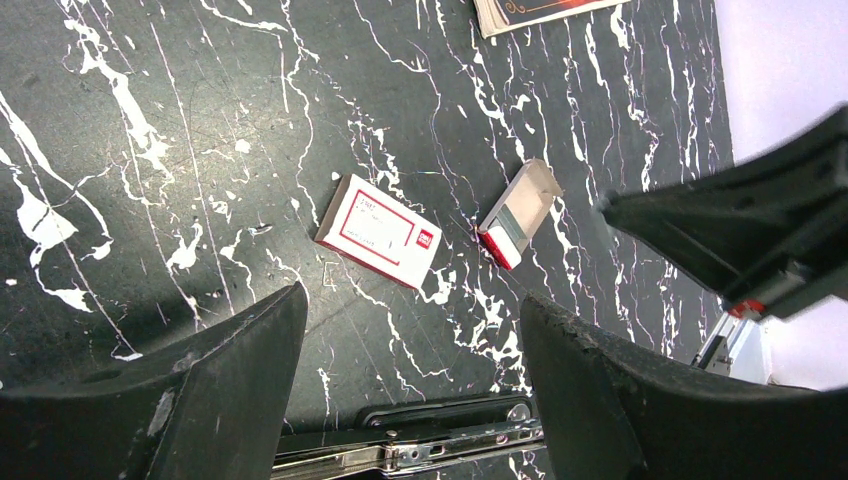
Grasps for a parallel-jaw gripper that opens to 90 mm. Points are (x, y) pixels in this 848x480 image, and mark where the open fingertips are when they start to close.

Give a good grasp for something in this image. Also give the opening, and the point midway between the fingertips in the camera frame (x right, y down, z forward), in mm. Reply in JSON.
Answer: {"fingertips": [[496, 180], [534, 240]], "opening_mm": 62, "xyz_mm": [73, -23, 315]}

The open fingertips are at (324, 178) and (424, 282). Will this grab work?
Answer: Yes

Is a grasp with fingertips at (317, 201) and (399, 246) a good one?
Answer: No

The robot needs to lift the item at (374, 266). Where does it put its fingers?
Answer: [[358, 286], [400, 187]]

